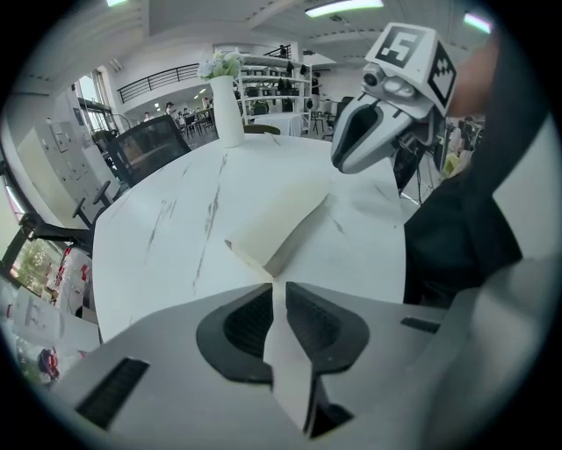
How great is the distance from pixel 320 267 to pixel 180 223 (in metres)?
0.216

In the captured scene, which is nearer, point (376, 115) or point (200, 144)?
point (376, 115)

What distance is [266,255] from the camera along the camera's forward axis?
0.130 metres

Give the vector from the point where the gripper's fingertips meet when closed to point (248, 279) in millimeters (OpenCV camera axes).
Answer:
(-39, 7, 19)

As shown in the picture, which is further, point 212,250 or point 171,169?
point 171,169

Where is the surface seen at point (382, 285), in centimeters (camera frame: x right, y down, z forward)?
(11.0, 6.9, 11.2)

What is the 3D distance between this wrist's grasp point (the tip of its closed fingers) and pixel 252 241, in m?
0.060

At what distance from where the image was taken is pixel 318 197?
0.634ft

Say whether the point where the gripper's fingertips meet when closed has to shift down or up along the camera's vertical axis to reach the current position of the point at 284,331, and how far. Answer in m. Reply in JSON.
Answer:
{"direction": "down", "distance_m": 0.043}

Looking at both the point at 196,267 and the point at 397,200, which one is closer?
the point at 196,267

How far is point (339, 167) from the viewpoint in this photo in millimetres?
155

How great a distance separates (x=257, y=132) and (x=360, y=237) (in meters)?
1.552

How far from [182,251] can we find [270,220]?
12.7 centimetres

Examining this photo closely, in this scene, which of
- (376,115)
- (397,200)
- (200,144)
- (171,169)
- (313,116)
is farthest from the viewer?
(313,116)

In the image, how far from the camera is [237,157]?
0.350 metres

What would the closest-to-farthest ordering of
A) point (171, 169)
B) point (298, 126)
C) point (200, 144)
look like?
point (171, 169) < point (298, 126) < point (200, 144)

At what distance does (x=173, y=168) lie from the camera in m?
0.362

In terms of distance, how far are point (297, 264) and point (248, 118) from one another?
3015mm

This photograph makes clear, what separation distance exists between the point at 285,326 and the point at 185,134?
530.2cm

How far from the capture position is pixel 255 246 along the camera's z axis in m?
0.139

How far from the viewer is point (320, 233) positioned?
163mm

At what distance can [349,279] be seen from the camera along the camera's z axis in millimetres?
122

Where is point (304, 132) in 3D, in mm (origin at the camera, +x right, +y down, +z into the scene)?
(758, -2687, 3530)

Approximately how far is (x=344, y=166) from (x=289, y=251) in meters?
0.124

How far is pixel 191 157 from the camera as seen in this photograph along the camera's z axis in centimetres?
40.6

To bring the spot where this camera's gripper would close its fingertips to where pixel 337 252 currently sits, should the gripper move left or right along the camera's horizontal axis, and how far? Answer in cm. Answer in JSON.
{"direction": "right", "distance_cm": 6.0}

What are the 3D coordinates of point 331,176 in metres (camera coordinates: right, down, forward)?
(0.108, -0.093, 0.255)
